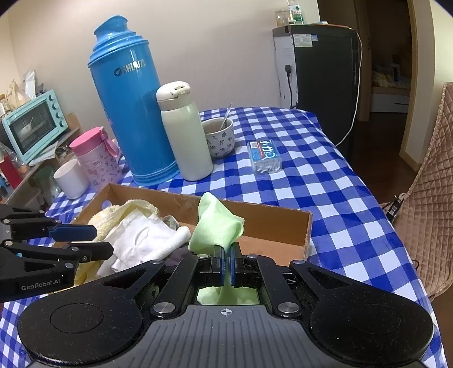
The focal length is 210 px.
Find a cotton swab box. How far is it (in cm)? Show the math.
Pixel: (265, 156)
Edge pixels: (249, 157), (280, 155)
Size in the image = sqrt((280 - 249)**2 + (157 - 155)**2) = 31 px
Real size ~ 5.6 cm
Distance from the camera = focal length * real size / size in the image = 210 * 5.6 / 31 = 37.9 cm
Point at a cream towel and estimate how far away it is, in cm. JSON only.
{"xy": [113, 215], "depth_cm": 24.0}
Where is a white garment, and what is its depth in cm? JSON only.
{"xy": [141, 238], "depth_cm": 25.1}
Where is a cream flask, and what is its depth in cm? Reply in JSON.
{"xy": [184, 133], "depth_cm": 34.7}
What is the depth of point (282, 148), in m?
0.436
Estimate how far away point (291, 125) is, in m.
0.521
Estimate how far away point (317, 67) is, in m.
0.635
